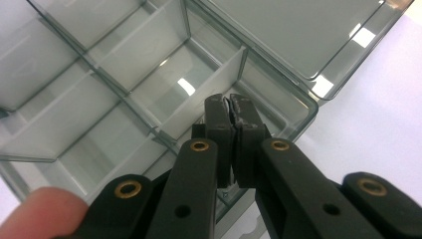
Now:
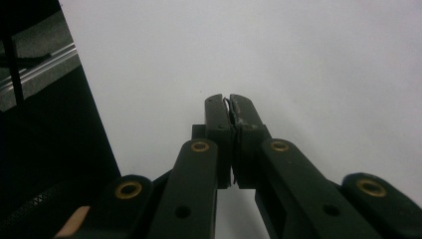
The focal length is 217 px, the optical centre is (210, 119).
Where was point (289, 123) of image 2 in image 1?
out of view
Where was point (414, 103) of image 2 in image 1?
out of view
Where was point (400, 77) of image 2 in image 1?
out of view
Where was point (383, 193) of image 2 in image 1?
on the gripper
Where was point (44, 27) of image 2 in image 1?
out of view
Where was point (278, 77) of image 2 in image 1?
out of view
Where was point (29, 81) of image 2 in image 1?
out of view
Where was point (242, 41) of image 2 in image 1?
out of view
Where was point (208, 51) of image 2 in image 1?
out of view
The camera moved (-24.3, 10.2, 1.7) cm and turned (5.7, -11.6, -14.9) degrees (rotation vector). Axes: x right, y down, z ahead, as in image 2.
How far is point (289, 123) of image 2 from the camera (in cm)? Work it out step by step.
Same point in image 1: out of view, so can't triangulate
Estimated depth ≈ 13.0 cm
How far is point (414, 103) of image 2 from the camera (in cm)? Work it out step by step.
Same point in image 1: out of view, so can't triangulate
Estimated depth ≈ 12.2 cm
